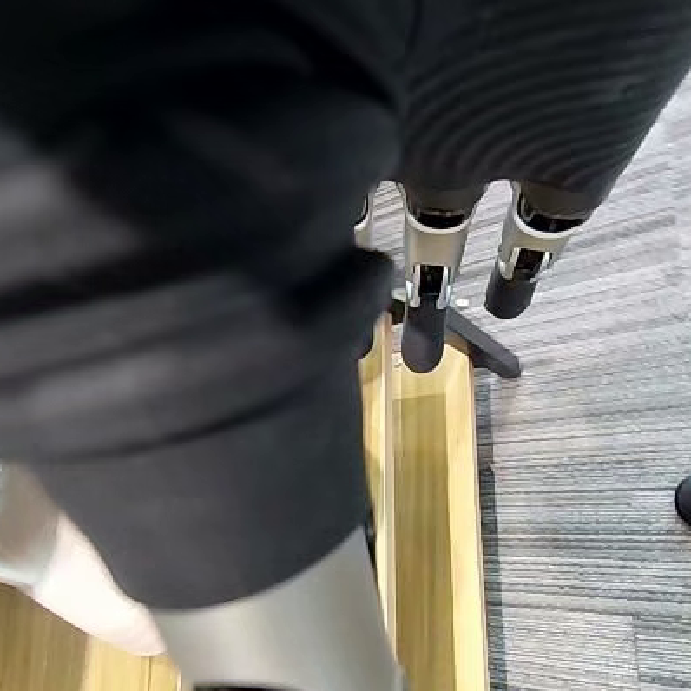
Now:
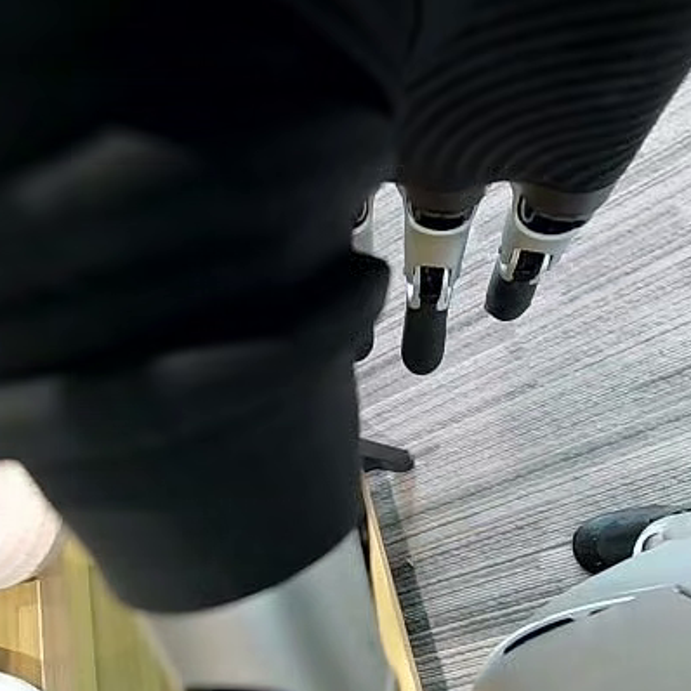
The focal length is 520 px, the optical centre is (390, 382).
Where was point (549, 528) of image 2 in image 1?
[653, 470]
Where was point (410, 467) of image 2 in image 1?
[517, 376]
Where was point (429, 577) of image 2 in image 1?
[508, 486]
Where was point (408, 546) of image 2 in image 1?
[494, 452]
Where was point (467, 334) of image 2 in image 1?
[621, 246]
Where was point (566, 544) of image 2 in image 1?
[668, 489]
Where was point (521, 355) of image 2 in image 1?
[678, 281]
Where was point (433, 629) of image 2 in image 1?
[500, 534]
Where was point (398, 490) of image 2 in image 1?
[497, 395]
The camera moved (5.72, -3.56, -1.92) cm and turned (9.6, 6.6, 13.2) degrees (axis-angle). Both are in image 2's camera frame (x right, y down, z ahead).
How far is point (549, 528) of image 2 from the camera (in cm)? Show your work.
Match in image 1: (653, 470)
Lens distortion: small
With the camera's turn undone = (653, 470) rotated by (-9.6, -6.6, -13.2) degrees = (612, 499)
Disparity in x = 612 - 549 = 63 px
Pixels from centre = 612 - 390 = 222 px
Depth = (focal length * move right - pixels from centre * move ahead) / disparity = (520 * 5.72 - 222 * (-1.92)) / 63 = (2974.4 - (-426.24)) / 63 = 3400.64 / 63 = 54.0 cm
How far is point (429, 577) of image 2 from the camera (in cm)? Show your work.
Match in image 1: (508, 486)
Lens distortion: small
With the camera's turn undone = (508, 486) rotated by (-9.6, -6.6, -13.2) degrees = (482, 552)
Disparity in x = 482 - 429 = 53 px
Pixels from centre = 482 - 390 = 92 px
Depth = (focal length * move right - pixels from centre * move ahead) / disparity = (520 * 5.72 - 92 * (-1.92)) / 53 = (2974.4 - (-176.64)) / 53 = 3151.04 / 53 = 59.5 cm
